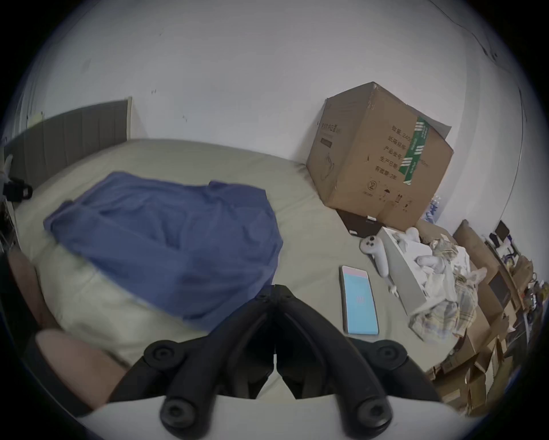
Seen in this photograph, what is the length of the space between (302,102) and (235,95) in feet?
1.40

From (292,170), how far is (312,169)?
0.12 m

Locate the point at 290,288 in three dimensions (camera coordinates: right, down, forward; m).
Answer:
(0.028, 0.119, 0.268)

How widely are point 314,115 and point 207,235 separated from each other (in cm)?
100.8

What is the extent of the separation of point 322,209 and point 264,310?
1.702 ft

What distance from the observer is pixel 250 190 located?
47.1 centimetres

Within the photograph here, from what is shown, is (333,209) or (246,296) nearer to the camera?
(246,296)

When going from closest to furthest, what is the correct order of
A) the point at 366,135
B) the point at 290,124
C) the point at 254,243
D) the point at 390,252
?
1. the point at 254,243
2. the point at 390,252
3. the point at 366,135
4. the point at 290,124

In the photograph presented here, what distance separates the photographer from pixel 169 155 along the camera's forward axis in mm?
650

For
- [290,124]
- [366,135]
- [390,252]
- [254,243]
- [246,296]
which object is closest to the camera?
[246,296]

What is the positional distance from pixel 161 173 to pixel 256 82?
0.81 metres

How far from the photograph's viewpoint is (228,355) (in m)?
0.05

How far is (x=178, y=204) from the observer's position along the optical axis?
357mm

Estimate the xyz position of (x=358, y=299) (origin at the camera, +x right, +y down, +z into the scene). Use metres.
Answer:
(0.167, 0.157, 0.268)

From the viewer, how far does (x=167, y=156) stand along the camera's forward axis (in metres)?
0.64

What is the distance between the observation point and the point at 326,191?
61.4 centimetres

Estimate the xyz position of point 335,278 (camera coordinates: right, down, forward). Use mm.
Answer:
(127, 122, 309)

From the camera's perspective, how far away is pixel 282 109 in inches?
34.77

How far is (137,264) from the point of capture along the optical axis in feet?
0.64

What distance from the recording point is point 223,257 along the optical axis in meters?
0.27

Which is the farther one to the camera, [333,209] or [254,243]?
[333,209]

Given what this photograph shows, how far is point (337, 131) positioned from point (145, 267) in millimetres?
774
